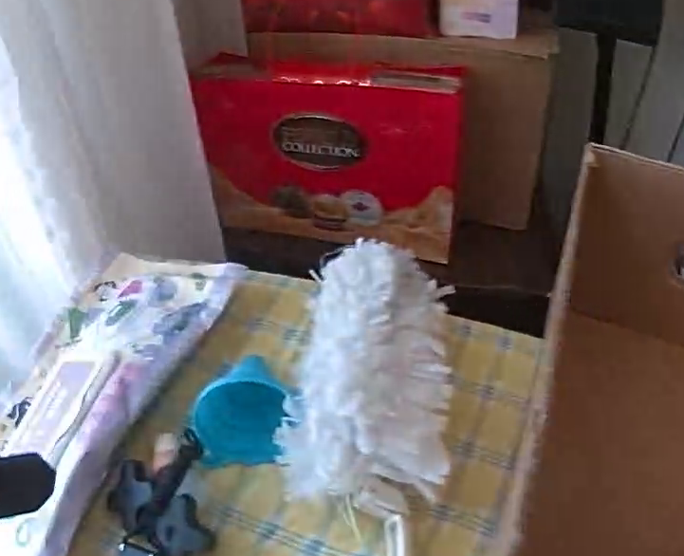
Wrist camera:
### Measure the spot at x=411, y=456 to the spot at x=318, y=378, straight line. Use millimeters. Just the number.
69

### Can you tell how far the spot at x=318, y=378 is from the camera in millimeters? Just the number.
321

### Range to the spot at x=590, y=20 in millimeters? Just the number.
661

### depth of the spot at x=308, y=119
Use millimeters. Just the number.
665

### Give me the depth of the spot at x=411, y=456. Use millimeters. Just the number.
289

### How far is the spot at x=657, y=53 from where the picture was taken in millimeters? Just the number.
838

### Distance of the spot at x=564, y=470 from the lens in millimeters? Just the number.
326

